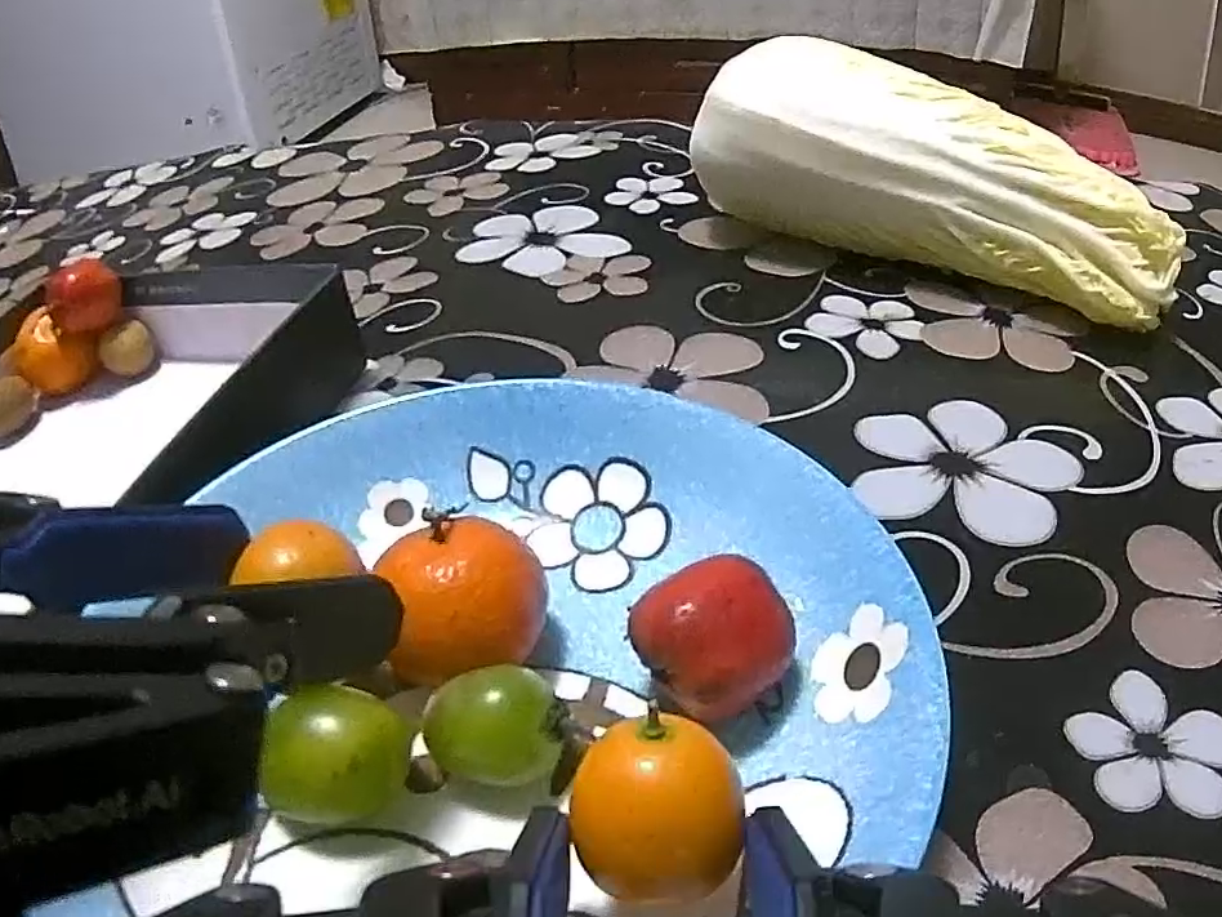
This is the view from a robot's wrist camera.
When you look at this photo, can you tell me which of the two, the small red fruit at 710,632 or the blue flowered plate, is positioned farther away from the camera that took it?
blue flowered plate

Set the gripper width for the small red fruit at 710,632: how wide is it, in mm? Just the number.
32

What is the distance between the blue flowered plate at 624,486 and the small red fruit at 710,632, measured point to point, in mm? Just the number.
73

